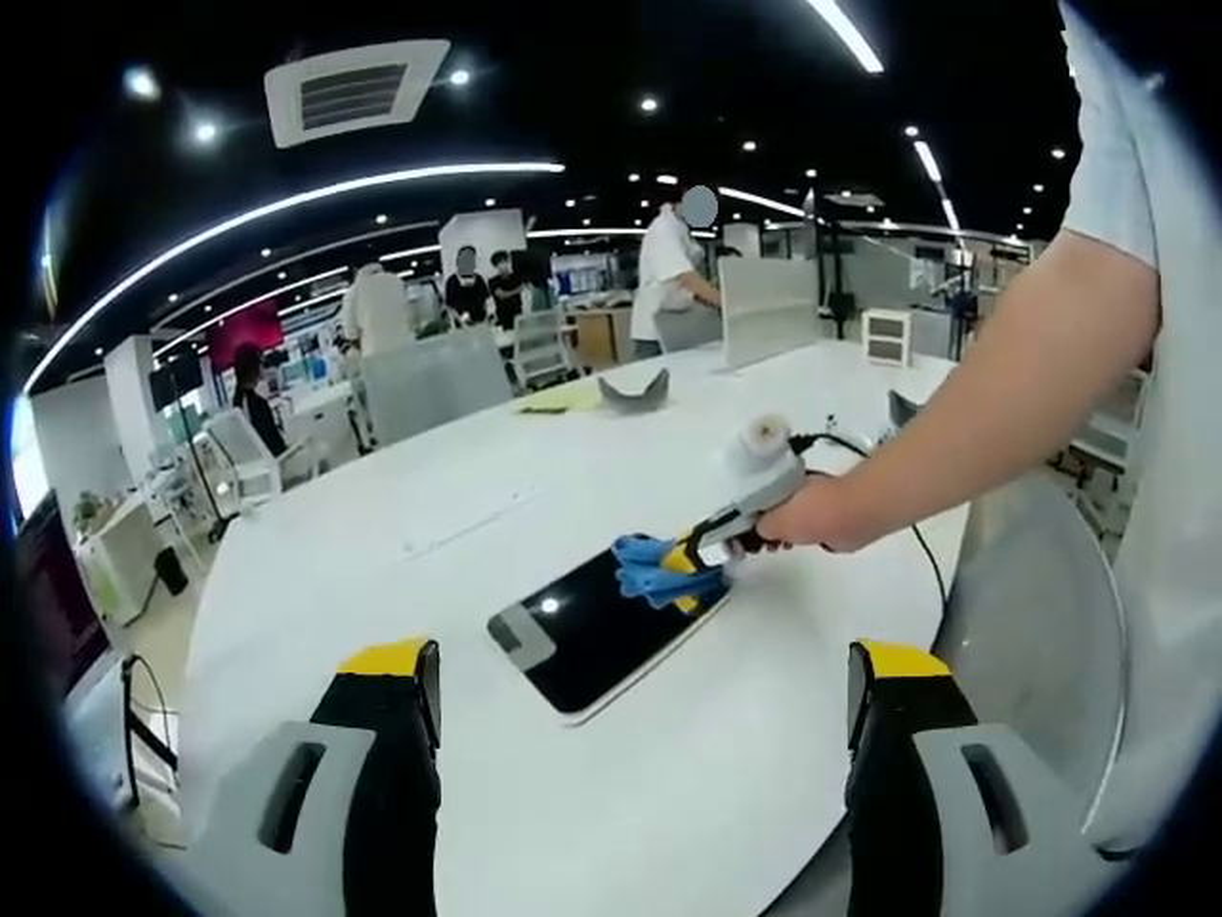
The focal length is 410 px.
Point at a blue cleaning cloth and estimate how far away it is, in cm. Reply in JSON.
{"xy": [642, 577], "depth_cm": 42.8}
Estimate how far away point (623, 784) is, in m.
0.236
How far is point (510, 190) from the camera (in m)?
4.514
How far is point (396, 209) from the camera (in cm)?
391.0
